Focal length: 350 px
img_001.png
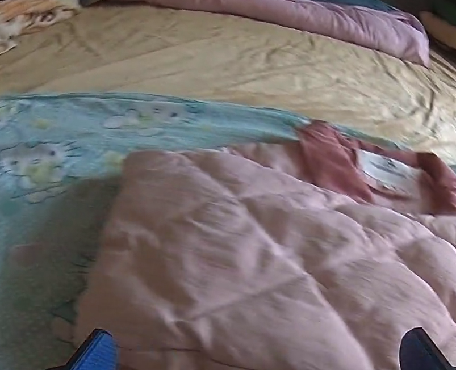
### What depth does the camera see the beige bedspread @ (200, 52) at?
26.2in

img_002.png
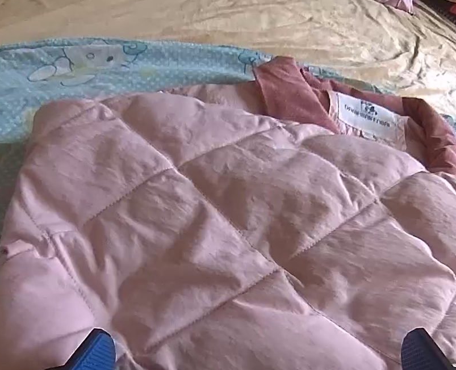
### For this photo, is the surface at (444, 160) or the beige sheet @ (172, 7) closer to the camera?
The surface at (444, 160)

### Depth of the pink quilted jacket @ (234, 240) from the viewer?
5.9in

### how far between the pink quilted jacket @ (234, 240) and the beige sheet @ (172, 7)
18.8in

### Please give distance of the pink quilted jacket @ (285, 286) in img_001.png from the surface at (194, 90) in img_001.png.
16.0in

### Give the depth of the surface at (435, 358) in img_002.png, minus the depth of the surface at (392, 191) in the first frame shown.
-11.3in

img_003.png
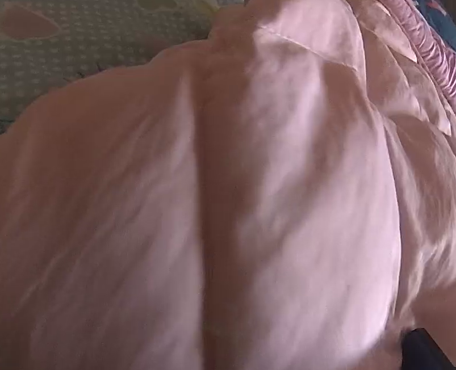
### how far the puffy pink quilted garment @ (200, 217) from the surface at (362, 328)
1.6in

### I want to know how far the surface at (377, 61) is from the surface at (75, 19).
5.8in

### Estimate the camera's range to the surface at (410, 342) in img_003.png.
3.3in

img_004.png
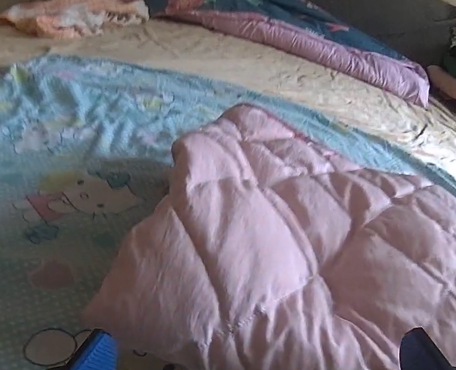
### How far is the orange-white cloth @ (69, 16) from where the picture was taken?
33.5in

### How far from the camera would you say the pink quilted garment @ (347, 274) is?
7.6in

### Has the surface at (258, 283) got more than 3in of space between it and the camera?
Yes

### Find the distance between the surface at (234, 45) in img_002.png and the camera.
16.7in

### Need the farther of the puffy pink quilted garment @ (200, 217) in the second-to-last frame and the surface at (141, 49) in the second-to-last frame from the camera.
The surface at (141, 49) in the second-to-last frame

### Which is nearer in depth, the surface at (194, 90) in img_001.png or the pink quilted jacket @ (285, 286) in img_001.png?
The pink quilted jacket @ (285, 286) in img_001.png

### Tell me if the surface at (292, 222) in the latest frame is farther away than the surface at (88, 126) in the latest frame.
No

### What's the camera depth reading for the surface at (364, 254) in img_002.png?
5.9in

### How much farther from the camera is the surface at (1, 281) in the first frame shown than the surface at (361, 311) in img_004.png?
2.2in

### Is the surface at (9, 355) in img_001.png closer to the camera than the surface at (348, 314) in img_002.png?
No

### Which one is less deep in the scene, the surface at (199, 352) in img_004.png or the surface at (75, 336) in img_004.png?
The surface at (199, 352) in img_004.png

